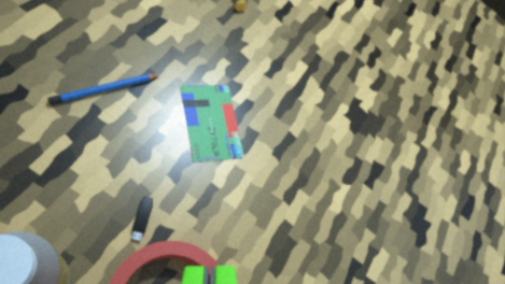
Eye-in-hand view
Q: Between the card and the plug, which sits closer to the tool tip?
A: plug
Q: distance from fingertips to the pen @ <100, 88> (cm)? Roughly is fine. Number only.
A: 26
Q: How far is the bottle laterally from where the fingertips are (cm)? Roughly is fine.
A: 10 to the left
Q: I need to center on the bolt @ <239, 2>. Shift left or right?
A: right
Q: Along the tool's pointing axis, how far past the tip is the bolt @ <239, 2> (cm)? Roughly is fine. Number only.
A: 37
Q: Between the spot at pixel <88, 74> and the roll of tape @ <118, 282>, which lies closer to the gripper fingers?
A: roll of tape
